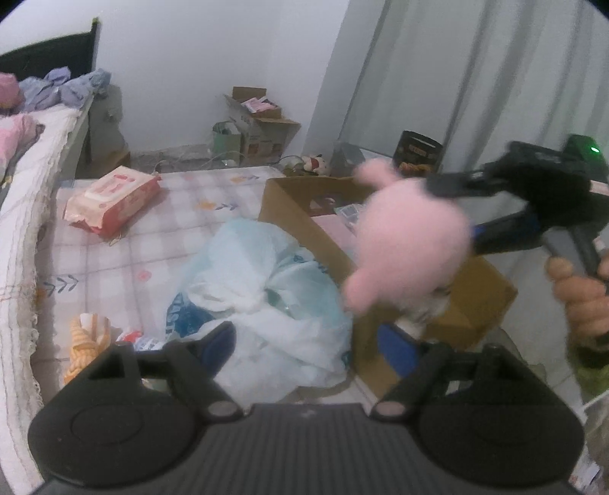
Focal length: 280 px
[request] the depth at the open brown cardboard box at x=305, y=229? A rough figure will do.
[reply] 0.37 meters
[request] depth of the surface at x=251, y=57 relative to the crumpled pale-blue plastic bag at x=267, y=297, how much more
A rough figure will do.
[reply] 1.34 meters
[request] Measure how far the surface at x=487, y=307 and the crumpled pale-blue plastic bag at x=267, y=297 are from each other. A rough figure will do.
[reply] 0.39 meters
[request] If I'm looking through this camera, how far away is the surface at x=195, y=115? A rough figure will do.
[reply] 1.69 meters
[request] Tell me: the surface at x=487, y=307 or the surface at x=499, y=384, which is nearer the camera?
[reply] the surface at x=499, y=384
[request] Need depth of the surface at x=395, y=402 from the camera. A rough figure will do.
[reply] 0.06 meters
[request] Would you say the surface at x=304, y=160 lies more than 3.1 meters from where the camera is?
[reply] no
